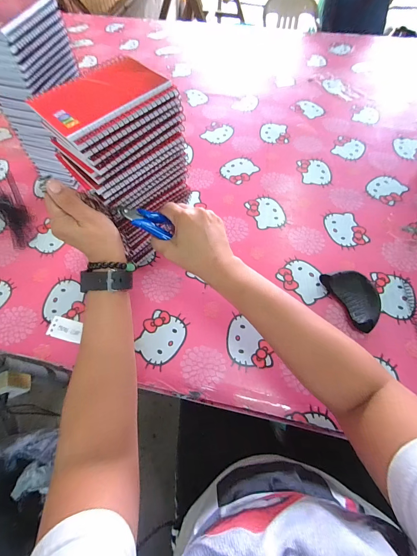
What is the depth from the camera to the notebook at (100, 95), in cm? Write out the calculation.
Opposite edges: (45, 125), (146, 68)
Actual span across the line of sight ≈ 12.5 cm
Span in pixels = √((146 - 45)² + (125 - 68)²) = 116 px
Focal length ≈ 270 px
Distance from the camera = focal length · actual span / span in pixels = 270 · 12.5 / 116 = 29.1 cm
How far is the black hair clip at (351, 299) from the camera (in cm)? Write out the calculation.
Opposite edges: (324, 274), (369, 333)
Actual span across the line of sight ≈ 12.4 cm
Span in pixels = √((369 - 324)² + (333 - 274)²) = 74 px
Distance from the camera = focal length · actual span / span in pixels = 270 · 12.4 / 74 = 45.2 cm
